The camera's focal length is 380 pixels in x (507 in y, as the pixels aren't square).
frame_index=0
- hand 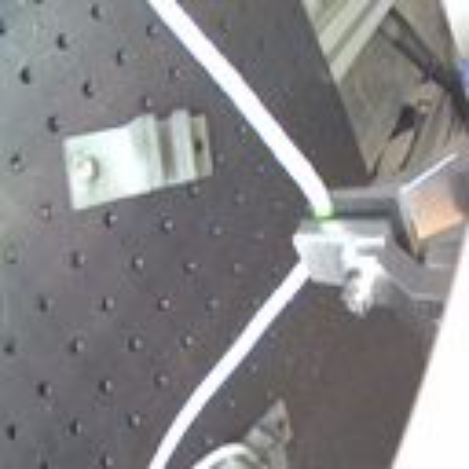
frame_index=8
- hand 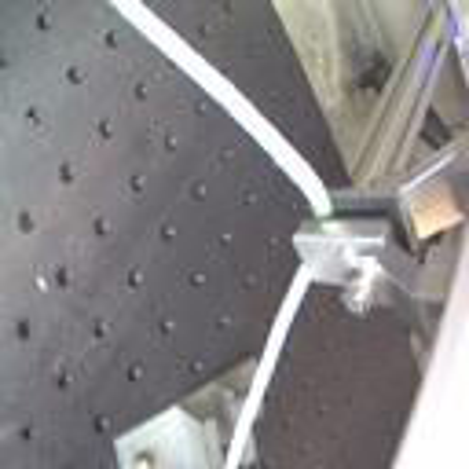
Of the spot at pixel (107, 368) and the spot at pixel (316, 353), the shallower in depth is the spot at pixel (107, 368).
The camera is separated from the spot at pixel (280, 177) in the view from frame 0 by 11 inches.
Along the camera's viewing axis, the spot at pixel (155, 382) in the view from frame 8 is 7 inches out.
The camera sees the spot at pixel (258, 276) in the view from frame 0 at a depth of 10 inches.
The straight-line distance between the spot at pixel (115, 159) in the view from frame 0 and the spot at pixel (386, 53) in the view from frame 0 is 25 inches.
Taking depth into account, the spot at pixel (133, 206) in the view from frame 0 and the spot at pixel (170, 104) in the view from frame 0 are 2 inches apart.
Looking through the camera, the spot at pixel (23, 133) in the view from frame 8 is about 6 inches away.
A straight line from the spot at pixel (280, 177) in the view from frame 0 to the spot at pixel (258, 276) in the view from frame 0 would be 2 inches long.
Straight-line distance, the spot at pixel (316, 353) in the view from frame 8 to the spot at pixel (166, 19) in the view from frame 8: 7 inches.
